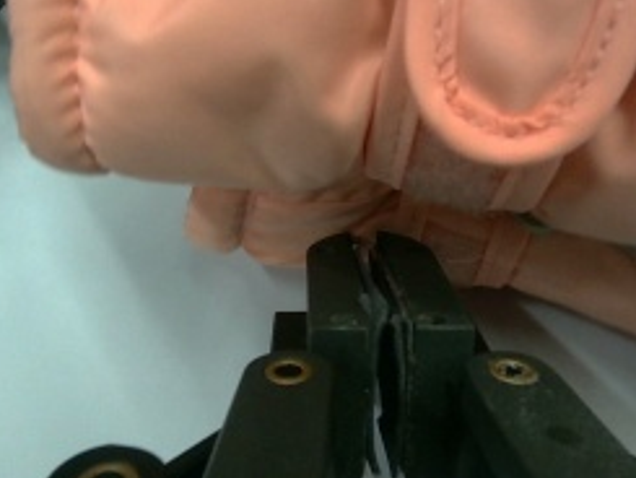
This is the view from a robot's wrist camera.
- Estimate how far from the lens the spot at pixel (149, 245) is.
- Roughly 150 millimeters.
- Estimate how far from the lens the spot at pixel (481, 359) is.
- About 73 millimeters from the camera.
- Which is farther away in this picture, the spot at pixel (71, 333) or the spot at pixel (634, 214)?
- It would be the spot at pixel (71, 333).
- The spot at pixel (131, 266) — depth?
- It's roughly 147 millimeters from the lens.
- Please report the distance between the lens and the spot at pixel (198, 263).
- Its depth is about 146 millimeters.
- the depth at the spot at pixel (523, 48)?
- The camera is 74 millimeters from the spot at pixel (523, 48).
